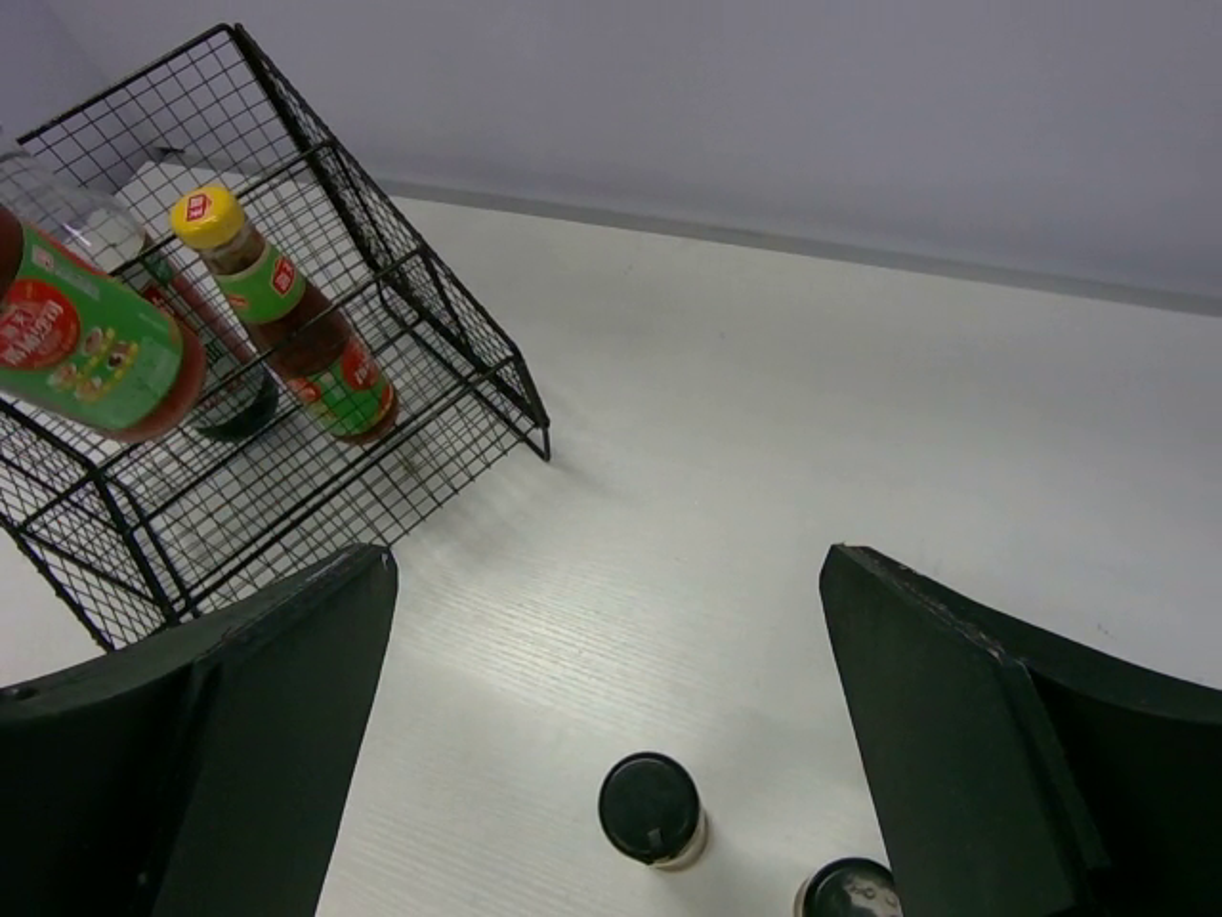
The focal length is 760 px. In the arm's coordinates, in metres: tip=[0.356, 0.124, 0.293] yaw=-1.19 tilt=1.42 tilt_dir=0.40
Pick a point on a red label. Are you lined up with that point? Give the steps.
Red label: pixel (41, 325)
Going straight down, the gripper lands at: (696, 791)
Gap right in the image ≈ -0.225 m
Gap up in the image ≈ 0.130 m
Image right, in the arm's axes = (cos(yaw), sin(yaw)) = (cos(-1.19), sin(-1.19)) = (0.372, -0.928)
Image up, in the arm's axes = (-sin(yaw), cos(yaw)) = (0.928, 0.372)
Move = gap right · image right + gap up · image up = -0.225 · (0.372, -0.928) + 0.130 · (0.928, 0.372) = (0.037, 0.257) m
Target = tip + move = (0.356, 0.124) + (0.037, 0.257) = (0.393, 0.381) m
Distance to move = √(0.037² + 0.257²) = 0.260 m
Lined up (within 0.02 m)? 0.260 ≥ 0.02, so no
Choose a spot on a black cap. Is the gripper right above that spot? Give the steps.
Black cap: pixel (646, 797)
Going straight down, the gripper lands at: (696, 791)
Gap right in the image ≈ -0.015 m
Gap up in the image ≈ -0.018 m
Image right, in the arm's axes = (cos(yaw), sin(yaw)) = (cos(-1.19), sin(-1.19)) = (0.372, -0.928)
Image up, in the arm's axes = (-sin(yaw), cos(yaw)) = (0.928, 0.372)
Move = gap right · image right + gap up · image up = -0.015 · (0.372, -0.928) + (-0.018) · (0.928, 0.372) = (-0.022, 0.007) m
Target = tip + move = (0.356, 0.124) + (-0.022, 0.007) = (0.334, 0.131) m
Distance to move = √((-0.022)² + 0.007²) = 0.023 m
Lined up (within 0.02 m)? 0.023 ≥ 0.02, so no
